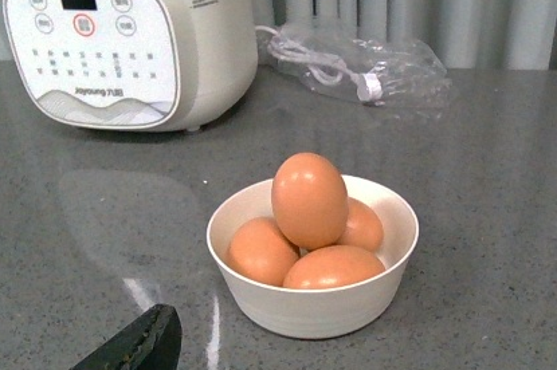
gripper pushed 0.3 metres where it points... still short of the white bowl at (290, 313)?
no
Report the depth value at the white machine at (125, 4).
0.429 metres
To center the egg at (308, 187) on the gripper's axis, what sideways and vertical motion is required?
left 0.027 metres, then down 0.066 metres
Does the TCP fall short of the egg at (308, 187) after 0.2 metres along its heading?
no
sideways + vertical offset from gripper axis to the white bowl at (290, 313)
left 0.035 metres, then down 0.116 metres
